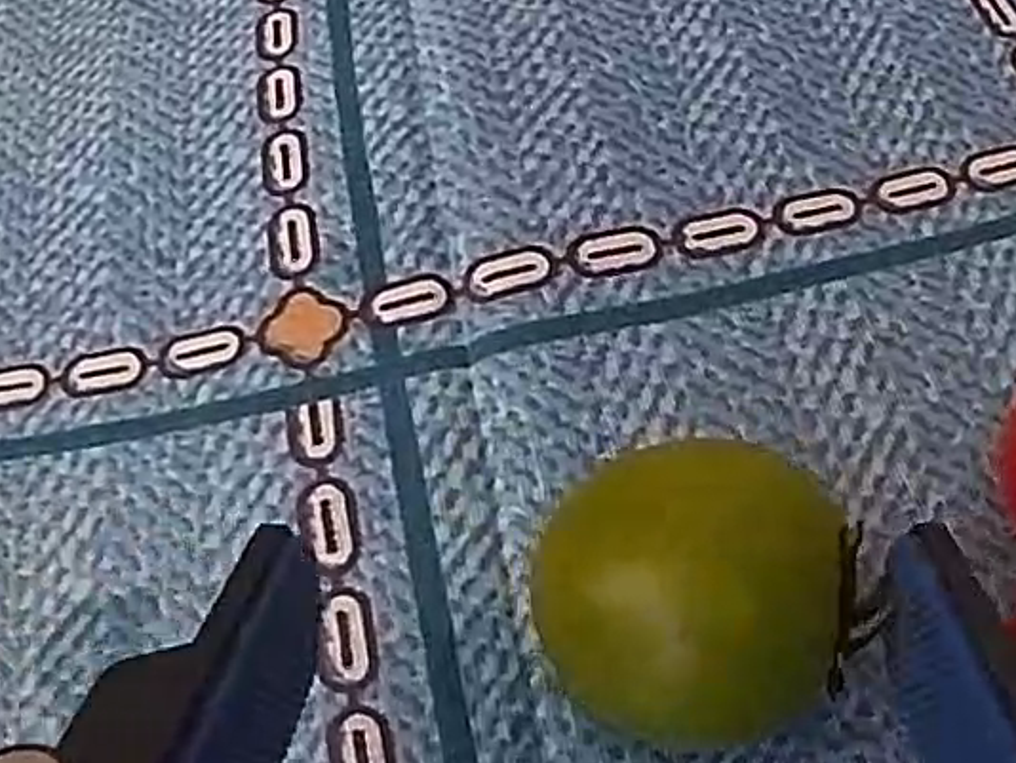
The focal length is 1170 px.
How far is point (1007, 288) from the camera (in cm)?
16.3
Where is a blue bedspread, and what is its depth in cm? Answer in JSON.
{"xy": [345, 96], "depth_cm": 19.2}
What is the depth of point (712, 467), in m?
0.118
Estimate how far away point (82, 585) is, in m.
0.141
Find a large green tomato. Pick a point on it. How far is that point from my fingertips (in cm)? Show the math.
Where the fingertips would meet: at (589, 562), depth ≈ 13.1 cm
Large green tomato: at (695, 567), depth ≈ 11.2 cm
Ahead = object depth - fingertip depth = 11.2 - 13.1 = -1.9 cm
Right of the fingertips ≈ 1.0 cm
Down from the fingertips ≈ -0.4 cm
Straight-line distance = sqrt(ahead^2 + right^2 + down^2) = sqrt((-1.9)^2 + 1.0^2 + (-0.4)^2) = 2.2 cm
